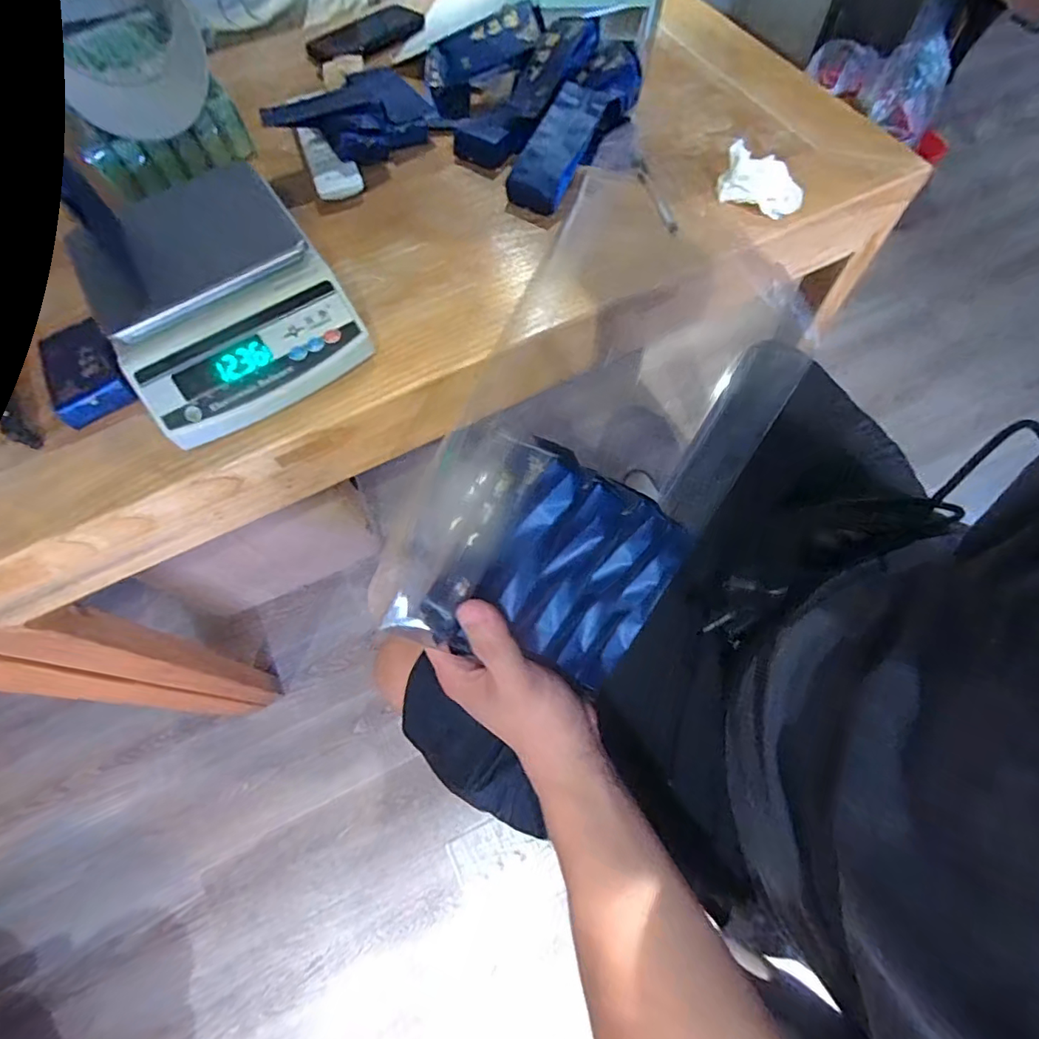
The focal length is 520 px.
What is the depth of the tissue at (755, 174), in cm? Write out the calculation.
Edges: (721, 174), (803, 202)
Real span ≈ 9.2 cm
Span in pixels = √((803 − 721)² + (202 − 174)²) = 87 px
Distance = focal length × real span / span in pixels = 520 × 9.2 / 87 = 55.0 cm
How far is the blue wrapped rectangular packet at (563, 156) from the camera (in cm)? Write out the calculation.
Edges: (588, 88), (523, 209)
Real span ≈ 14.8 cm
Span in pixels = √((588 − 523)² + (209 − 88)²) = 137 px
Distance = focal length × real span / span in pixels = 520 × 14.8 / 137 = 56.2 cm
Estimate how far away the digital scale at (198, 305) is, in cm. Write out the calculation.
Edges: (66, 161), (226, 435)
Real span ≈ 28.3 cm
Span in pixels = √((226 − 66)² + (435 − 161)²) = 317 px
Distance = focal length × real span / span in pixels = 520 × 28.3 / 317 = 46.4 cm
